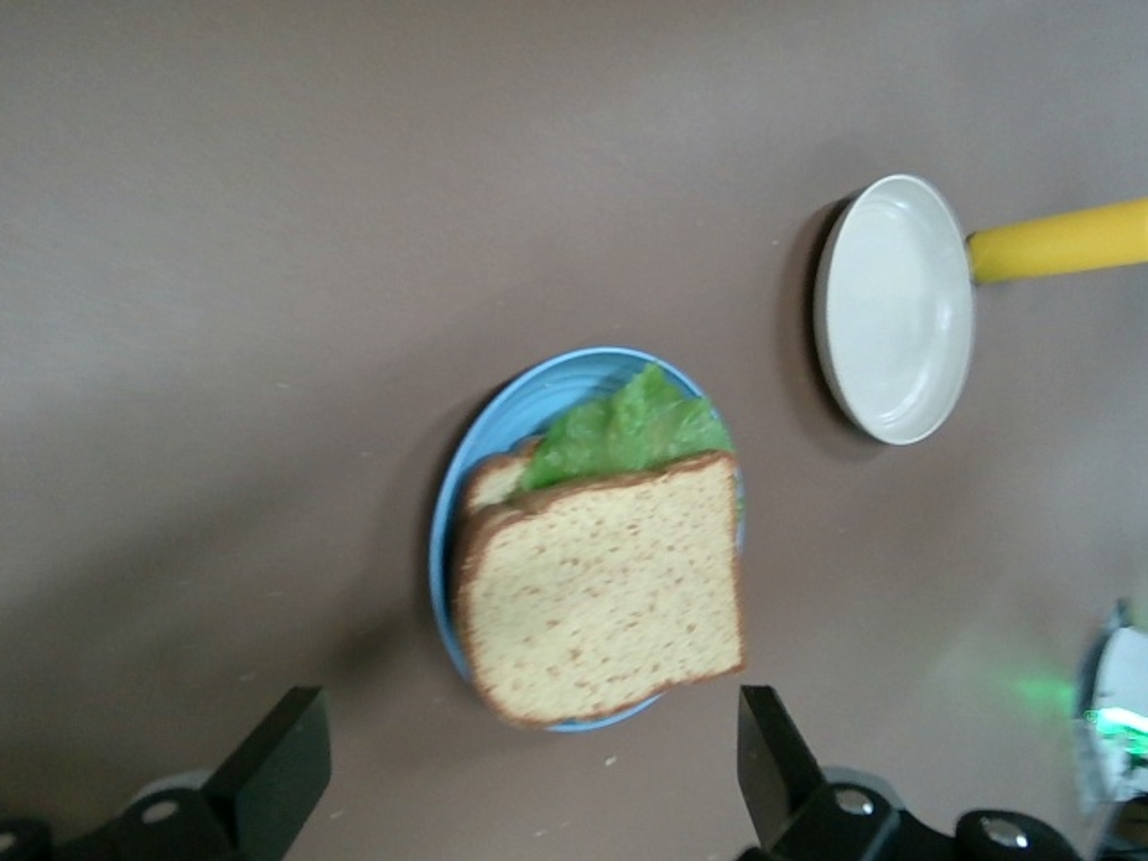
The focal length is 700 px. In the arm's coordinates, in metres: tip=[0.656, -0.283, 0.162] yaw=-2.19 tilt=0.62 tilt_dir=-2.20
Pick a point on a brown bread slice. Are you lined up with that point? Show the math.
Brown bread slice: pixel (600, 587)
Where the gripper would land, going straight down: (327, 554)
Gap right in the image ≈ 0.109 m
Gap up in the image ≈ -0.023 m
Image right, in the arm's axes = (cos(yaw), sin(yaw)) = (cos(-2.19), sin(-2.19)) = (-0.580, -0.814)
Image up, in the arm's axes = (-sin(yaw), cos(yaw)) = (0.814, -0.580)
Move = gap right × image right + gap up × image up = 0.109 × (-0.580, -0.814) + (-0.023) × (0.814, -0.580) = (-0.082, -0.075) m
Goal = tip + move = (0.656, -0.283) + (-0.082, -0.075) = (0.574, -0.358) m
Length of the move = √((-0.082)² + (-0.075)²) = 0.111 m
Lined up (within 0.02 m)? 0.111 ≥ 0.02, so no
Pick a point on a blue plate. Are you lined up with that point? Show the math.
Blue plate: pixel (583, 375)
Where the gripper would land, going straight down: (327, 554)
Gap right in the image ≈ 0.134 m
Gap up in the image ≈ 0.076 m
Image right, in the arm's axes = (cos(yaw), sin(yaw)) = (cos(-2.19), sin(-2.19)) = (-0.580, -0.814)
Image up, in the arm's axes = (-sin(yaw), cos(yaw)) = (0.814, -0.580)
Move = gap right × image right + gap up × image up = 0.134 × (-0.580, -0.814) + 0.076 × (0.814, -0.580) = (-0.016, -0.153) m
Goal = tip + move = (0.656, -0.283) + (-0.016, -0.153) = (0.640, -0.436) m
Length of the move = √((-0.016)² + (-0.153)²) = 0.154 m
Lined up (within 0.02 m)? 0.154 ≥ 0.02, so no
